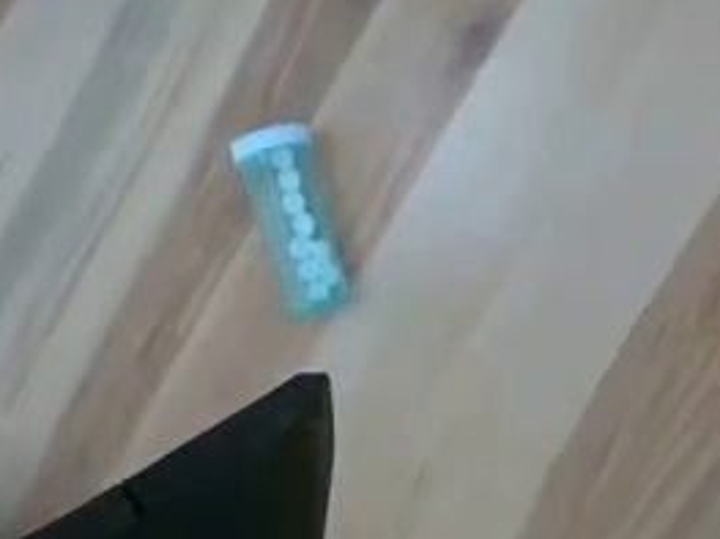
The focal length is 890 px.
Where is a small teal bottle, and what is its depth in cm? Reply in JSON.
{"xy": [275, 151], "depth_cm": 29.2}
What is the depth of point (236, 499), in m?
0.073
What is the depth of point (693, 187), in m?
0.284
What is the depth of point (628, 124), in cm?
28.9
